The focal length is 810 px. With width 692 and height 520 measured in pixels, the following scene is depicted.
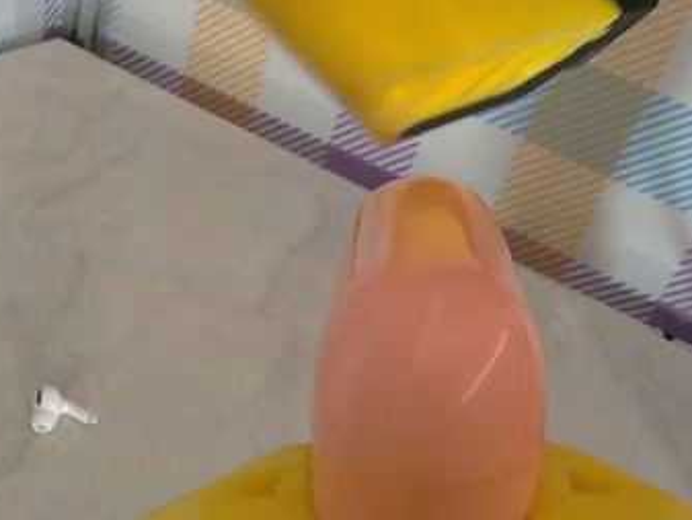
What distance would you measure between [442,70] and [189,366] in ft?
1.424

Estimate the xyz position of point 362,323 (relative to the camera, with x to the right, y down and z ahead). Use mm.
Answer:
(1, 5, 67)

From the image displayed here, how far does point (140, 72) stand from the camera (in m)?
0.876

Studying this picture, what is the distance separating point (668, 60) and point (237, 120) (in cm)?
43.5

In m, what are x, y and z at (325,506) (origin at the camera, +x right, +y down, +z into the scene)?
(-0.002, 0.021, 0.072)

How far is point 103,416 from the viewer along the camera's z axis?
450mm

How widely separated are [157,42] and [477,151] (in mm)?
361

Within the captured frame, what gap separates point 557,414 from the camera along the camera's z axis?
54.3 centimetres

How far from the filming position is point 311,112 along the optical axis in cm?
80.6

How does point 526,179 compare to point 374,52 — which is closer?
point 374,52

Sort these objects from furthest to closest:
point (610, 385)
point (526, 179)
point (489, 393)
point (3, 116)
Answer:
point (526, 179) > point (3, 116) > point (610, 385) > point (489, 393)

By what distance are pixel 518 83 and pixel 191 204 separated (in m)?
0.539

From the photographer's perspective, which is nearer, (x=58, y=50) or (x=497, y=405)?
(x=497, y=405)

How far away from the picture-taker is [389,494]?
6.7 centimetres

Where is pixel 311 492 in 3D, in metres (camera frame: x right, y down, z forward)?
(-0.003, 0.022, 0.080)

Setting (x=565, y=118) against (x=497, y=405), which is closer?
(x=497, y=405)

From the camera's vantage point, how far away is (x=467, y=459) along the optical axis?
65 mm

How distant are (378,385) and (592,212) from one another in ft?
2.276

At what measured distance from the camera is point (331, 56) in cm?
7.4

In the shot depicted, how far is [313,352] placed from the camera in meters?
0.532

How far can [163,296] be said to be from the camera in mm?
539

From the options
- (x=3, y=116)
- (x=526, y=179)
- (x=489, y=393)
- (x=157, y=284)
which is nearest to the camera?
(x=489, y=393)

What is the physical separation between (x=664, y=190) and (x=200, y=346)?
42.1 cm
